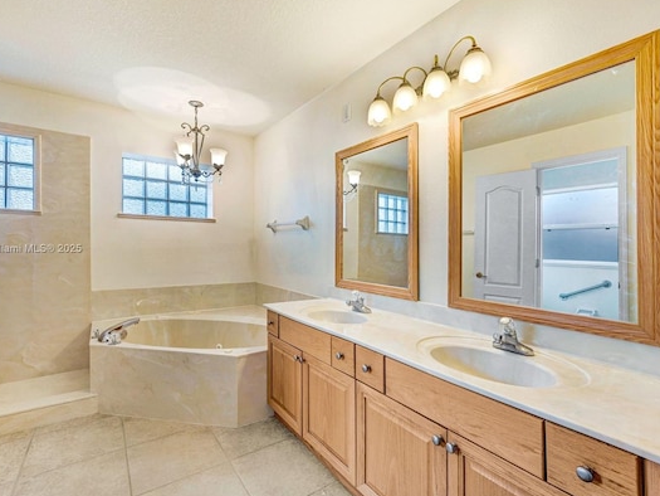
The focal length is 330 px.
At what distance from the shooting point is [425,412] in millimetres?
1195

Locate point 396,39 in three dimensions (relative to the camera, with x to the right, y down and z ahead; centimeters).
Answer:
(40, -125, 198)

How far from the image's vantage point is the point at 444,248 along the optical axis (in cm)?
176

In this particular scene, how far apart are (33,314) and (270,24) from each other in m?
2.95

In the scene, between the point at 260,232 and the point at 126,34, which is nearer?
the point at 126,34

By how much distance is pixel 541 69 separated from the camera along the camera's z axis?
1.39 metres

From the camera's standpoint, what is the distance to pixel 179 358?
2296 millimetres

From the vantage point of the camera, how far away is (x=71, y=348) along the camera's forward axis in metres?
2.84

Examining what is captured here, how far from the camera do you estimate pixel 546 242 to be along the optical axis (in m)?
1.38

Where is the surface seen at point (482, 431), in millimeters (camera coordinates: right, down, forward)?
(467, 564, 1017)

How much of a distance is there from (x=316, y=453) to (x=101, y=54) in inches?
112

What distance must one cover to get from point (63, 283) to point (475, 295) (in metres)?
3.27

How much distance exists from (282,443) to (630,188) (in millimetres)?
2157

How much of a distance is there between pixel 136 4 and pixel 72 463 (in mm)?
2547

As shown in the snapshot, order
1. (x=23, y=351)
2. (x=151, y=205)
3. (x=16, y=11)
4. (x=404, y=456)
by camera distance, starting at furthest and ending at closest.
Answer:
(x=151, y=205), (x=23, y=351), (x=16, y=11), (x=404, y=456)

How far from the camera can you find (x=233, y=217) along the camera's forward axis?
3.65 meters

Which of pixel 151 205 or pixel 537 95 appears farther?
pixel 151 205

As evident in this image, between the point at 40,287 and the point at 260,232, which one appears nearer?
the point at 40,287

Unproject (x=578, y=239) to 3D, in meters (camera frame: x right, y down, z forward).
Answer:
(0.96, -0.03, 1.29)

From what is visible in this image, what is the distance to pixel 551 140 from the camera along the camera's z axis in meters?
1.37

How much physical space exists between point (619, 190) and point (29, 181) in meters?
3.91

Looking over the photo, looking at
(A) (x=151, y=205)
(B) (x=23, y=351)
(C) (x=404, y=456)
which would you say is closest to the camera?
(C) (x=404, y=456)

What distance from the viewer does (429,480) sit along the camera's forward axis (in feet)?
3.84
